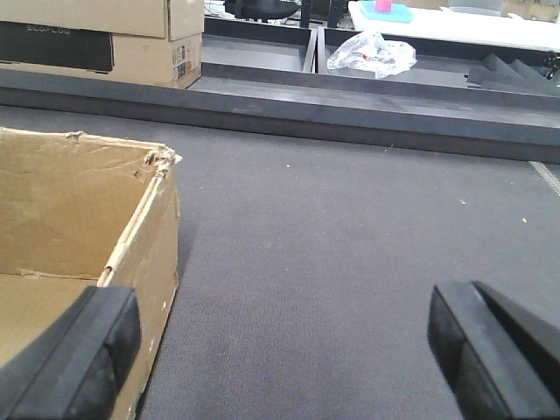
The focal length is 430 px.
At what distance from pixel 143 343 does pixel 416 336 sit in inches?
11.81

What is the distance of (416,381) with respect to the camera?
1.467 ft

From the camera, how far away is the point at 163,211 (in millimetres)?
390

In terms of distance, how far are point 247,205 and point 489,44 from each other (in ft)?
5.33

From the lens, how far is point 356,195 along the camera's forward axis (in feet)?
2.39

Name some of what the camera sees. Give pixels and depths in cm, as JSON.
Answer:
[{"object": "crumpled plastic bag", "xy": [373, 52], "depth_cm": 157.6}, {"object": "carpet", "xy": [350, 262], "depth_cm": 58.7}, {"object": "brown box", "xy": [79, 219], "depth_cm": 46.6}, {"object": "dark raised ledge", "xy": [350, 109], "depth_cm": 83.3}]

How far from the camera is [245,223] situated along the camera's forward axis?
0.64m

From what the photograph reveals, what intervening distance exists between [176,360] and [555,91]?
4.747ft

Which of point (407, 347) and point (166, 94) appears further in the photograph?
point (166, 94)

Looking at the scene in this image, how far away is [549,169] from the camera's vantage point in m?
0.86

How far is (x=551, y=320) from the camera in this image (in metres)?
0.52

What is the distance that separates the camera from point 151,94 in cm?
84.0

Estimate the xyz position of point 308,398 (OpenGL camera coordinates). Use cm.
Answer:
(2.7, -19.8, -42.2)

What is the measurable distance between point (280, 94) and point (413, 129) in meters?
0.36

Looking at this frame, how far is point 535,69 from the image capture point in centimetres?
179.0

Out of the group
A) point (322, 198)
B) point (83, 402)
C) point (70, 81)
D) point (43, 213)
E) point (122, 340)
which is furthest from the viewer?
point (70, 81)

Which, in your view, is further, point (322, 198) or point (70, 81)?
point (70, 81)

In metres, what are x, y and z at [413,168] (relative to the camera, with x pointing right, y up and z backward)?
(0.252, 0.052, -0.818)
